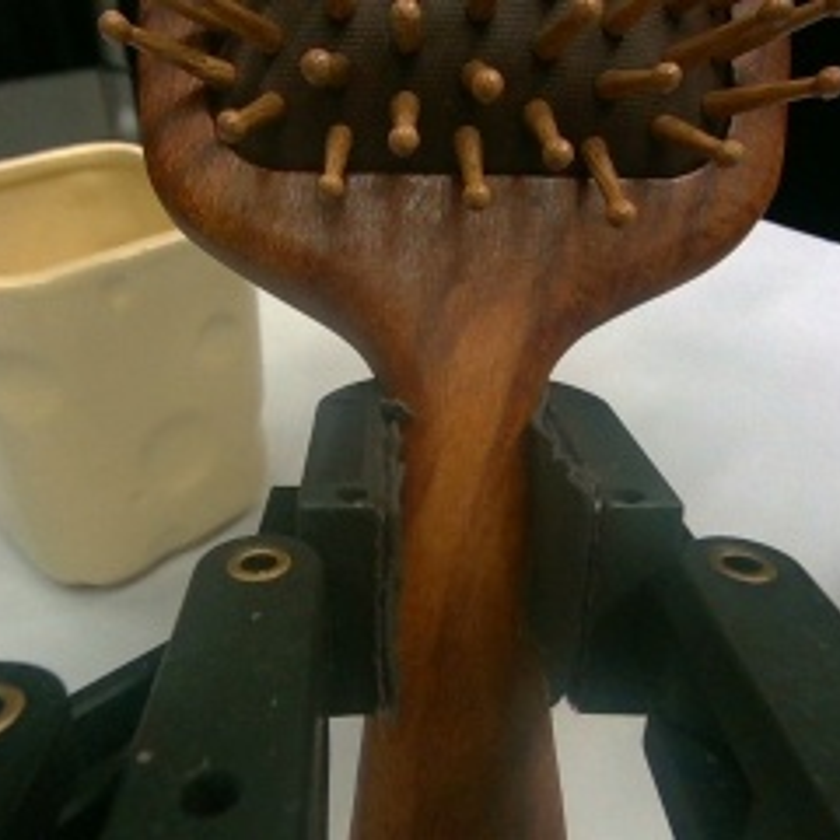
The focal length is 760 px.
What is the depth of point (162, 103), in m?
0.082
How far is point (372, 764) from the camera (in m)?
0.093
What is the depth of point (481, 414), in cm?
8.6
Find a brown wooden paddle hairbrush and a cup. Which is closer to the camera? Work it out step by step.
Brown wooden paddle hairbrush: pixel (470, 166), depth ≈ 8.0 cm
Cup: pixel (82, 323), depth ≈ 18.3 cm
Compare the depths: 8.0 < 18.3
Answer: brown wooden paddle hairbrush
